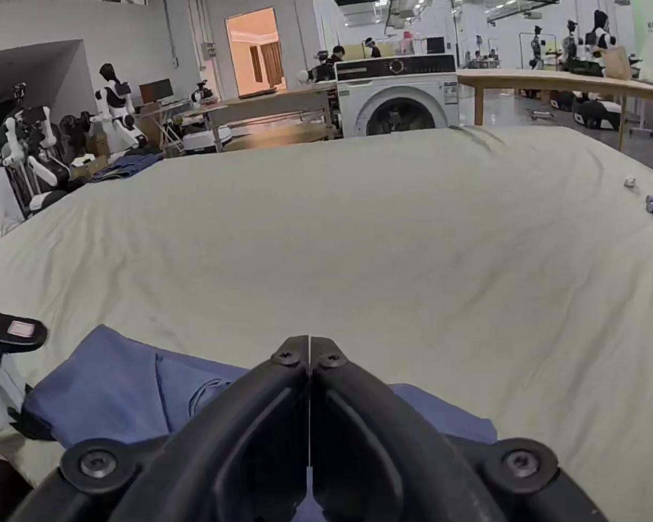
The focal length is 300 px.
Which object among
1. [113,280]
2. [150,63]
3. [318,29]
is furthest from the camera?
[318,29]

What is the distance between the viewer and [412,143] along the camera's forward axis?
844mm

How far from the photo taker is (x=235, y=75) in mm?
5487

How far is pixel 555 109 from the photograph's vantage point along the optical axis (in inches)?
143.46

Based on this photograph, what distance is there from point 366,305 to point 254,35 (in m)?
7.081

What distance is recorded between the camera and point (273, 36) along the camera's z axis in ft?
17.148

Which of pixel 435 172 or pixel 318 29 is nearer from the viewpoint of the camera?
pixel 435 172

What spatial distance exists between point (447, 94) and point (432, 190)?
0.992 meters

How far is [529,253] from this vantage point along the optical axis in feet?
1.164

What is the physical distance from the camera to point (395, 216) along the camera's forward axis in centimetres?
49.0

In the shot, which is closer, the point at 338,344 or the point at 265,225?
the point at 338,344

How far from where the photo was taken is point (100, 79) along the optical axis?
3.410 meters

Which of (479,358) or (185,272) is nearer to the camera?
(479,358)

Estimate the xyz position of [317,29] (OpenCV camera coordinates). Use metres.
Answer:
(-0.131, -4.558, 4.858)

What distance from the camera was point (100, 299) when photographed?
1.246 ft

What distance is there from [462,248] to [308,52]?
249.02 inches

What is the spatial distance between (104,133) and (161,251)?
5.131 metres

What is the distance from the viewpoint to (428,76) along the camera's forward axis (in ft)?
3.864

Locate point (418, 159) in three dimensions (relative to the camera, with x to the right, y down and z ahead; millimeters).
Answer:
(232, -242, 702)

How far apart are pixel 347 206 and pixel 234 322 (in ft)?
1.000

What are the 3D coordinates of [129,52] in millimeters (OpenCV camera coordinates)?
(-3583, -3612, 3803)

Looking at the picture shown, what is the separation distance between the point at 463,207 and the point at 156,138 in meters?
4.883

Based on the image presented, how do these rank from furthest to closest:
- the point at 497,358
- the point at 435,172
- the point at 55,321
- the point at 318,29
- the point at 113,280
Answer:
the point at 318,29
the point at 435,172
the point at 113,280
the point at 55,321
the point at 497,358
